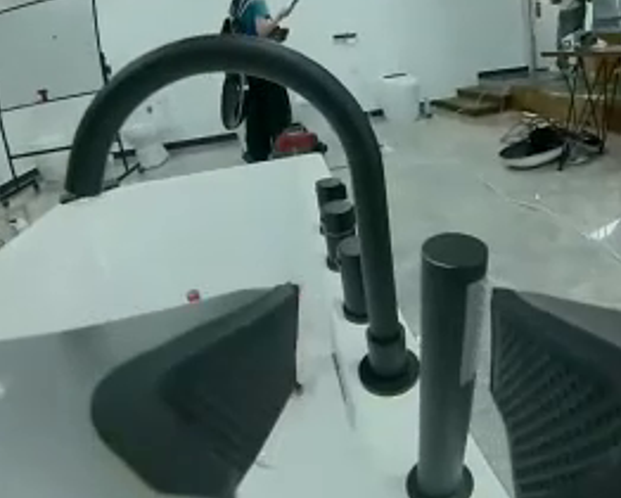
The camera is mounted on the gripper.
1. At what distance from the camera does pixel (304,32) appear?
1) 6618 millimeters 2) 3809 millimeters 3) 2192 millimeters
2)
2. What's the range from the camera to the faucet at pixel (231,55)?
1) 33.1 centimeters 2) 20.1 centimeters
2)
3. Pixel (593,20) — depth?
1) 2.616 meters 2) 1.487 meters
1)
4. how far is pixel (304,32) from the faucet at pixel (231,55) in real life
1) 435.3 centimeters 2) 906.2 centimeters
1)
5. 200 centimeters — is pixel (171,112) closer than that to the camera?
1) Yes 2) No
2)
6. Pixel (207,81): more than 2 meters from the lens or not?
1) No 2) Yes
2)
